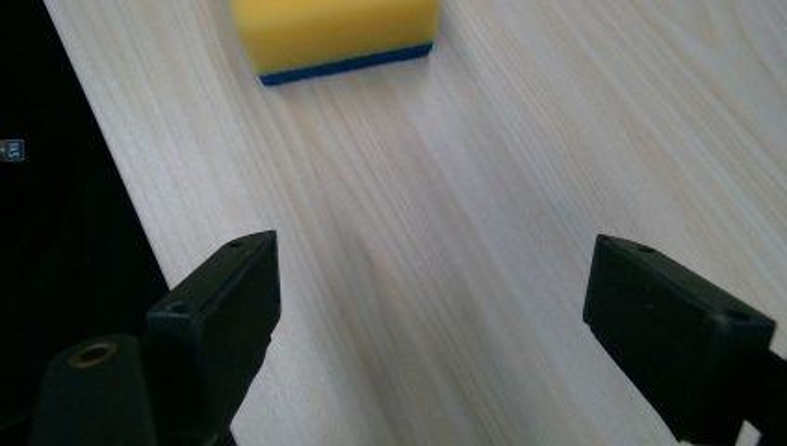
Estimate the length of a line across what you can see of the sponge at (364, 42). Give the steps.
Actual size ≈ 7.0 cm
Edge pixels: (242, 42), (433, 42)
Size in the image = 433 - 242 = 191 px
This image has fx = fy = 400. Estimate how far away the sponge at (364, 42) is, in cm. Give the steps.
Depth = focal length * actual size / size in the image = 400 * 7.0 / 191 = 14.7 cm
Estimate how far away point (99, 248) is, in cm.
22.5
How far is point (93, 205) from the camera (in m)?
0.238
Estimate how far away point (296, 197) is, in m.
0.151
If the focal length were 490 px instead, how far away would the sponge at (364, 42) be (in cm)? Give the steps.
Depth = focal length * actual size / size in the image = 490 * 7.0 / 191 = 18.0 cm
